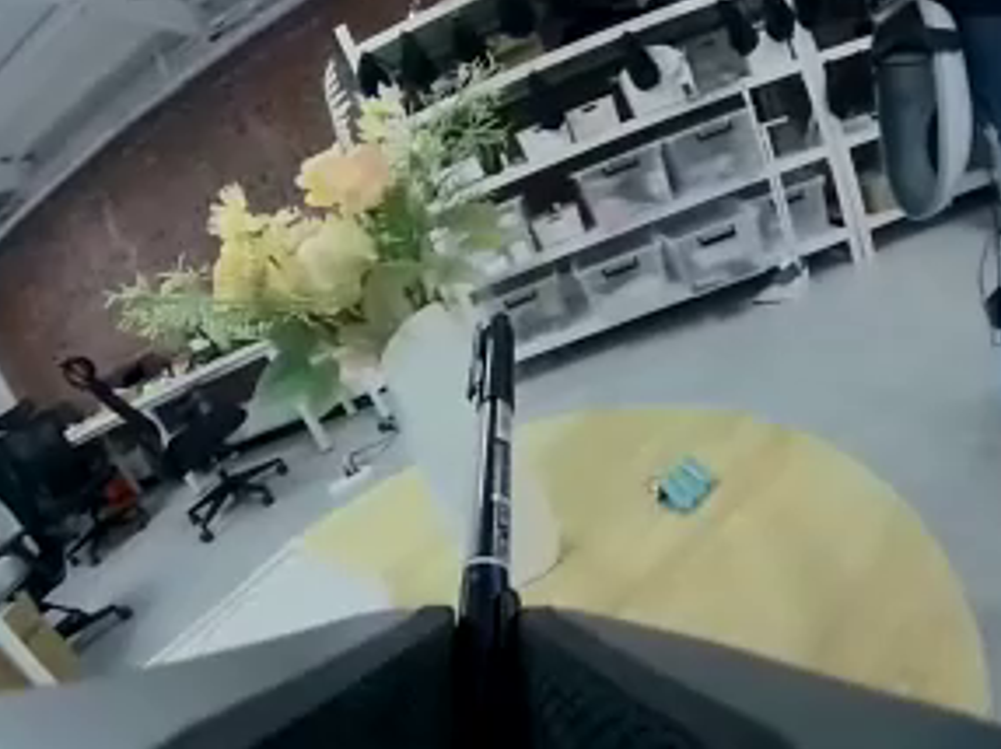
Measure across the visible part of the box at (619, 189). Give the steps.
Real size ≈ 38.5 cm
Edge pixels: (586, 203), (664, 172)
Size in pixels = √((664 - 586)² + (203 - 172)²) = 84 px
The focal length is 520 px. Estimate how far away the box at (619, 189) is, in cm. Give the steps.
Depth = focal length × real size / size in pixels = 520 × 38.5 / 84 = 238.3 cm
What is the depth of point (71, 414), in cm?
385.3
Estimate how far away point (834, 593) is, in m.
0.237
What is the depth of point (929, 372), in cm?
135.5
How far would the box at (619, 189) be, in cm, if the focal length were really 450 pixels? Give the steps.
Depth = focal length × real size / size in pixels = 450 × 38.5 / 84 = 206.2 cm
